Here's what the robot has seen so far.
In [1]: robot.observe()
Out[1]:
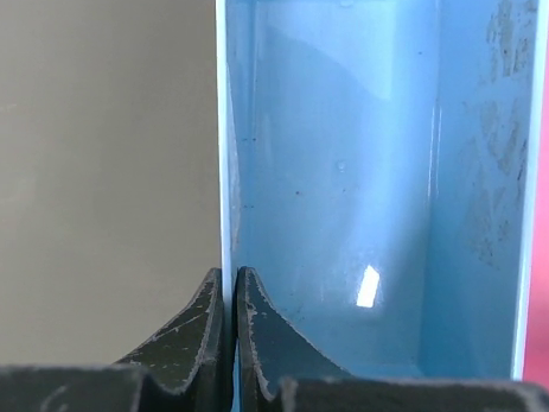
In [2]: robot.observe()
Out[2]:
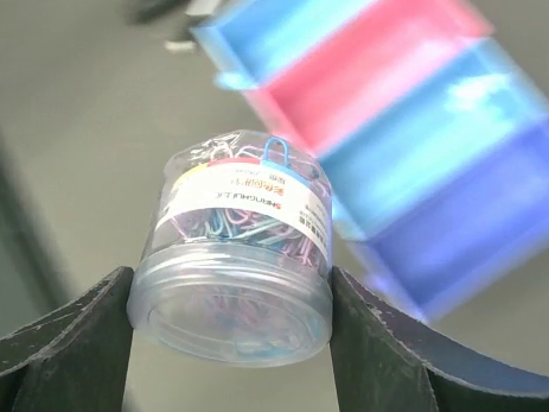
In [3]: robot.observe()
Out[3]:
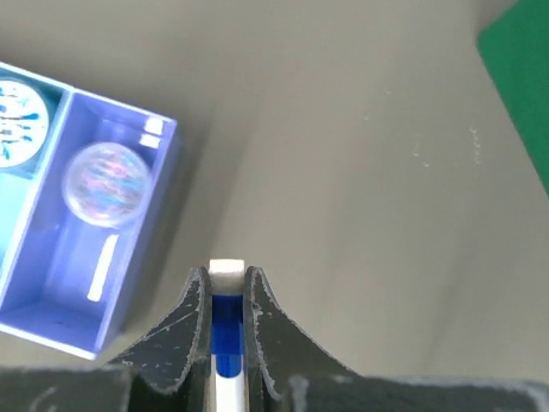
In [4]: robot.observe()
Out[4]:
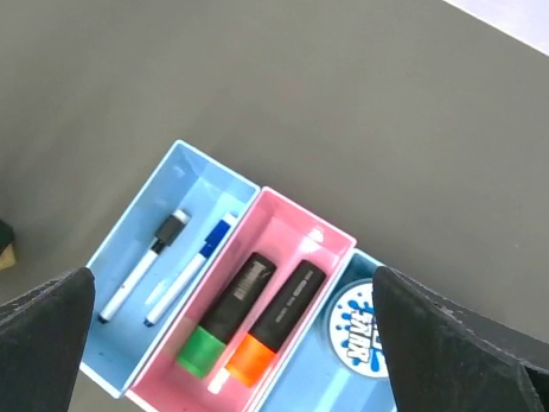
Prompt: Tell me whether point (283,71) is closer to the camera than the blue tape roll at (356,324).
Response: No.

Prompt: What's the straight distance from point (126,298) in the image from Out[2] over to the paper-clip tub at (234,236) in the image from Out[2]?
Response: 3.6 centimeters.

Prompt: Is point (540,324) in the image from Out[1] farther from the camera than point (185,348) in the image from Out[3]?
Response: Yes.

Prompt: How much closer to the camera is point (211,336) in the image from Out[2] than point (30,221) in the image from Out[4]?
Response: 26.8 centimeters.

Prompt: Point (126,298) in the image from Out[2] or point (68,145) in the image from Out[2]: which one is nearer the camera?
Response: Point (126,298) in the image from Out[2].

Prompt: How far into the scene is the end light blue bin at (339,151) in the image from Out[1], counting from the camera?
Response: 19.2 centimeters.

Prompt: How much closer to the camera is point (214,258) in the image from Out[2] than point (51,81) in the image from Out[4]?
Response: 31.9 centimeters.

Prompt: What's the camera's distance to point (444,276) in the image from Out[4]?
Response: 38.0 centimeters.

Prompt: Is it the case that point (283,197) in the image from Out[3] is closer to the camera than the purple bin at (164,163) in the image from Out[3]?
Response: No.

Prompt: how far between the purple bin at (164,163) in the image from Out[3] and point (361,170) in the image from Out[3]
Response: 16.4 centimeters.

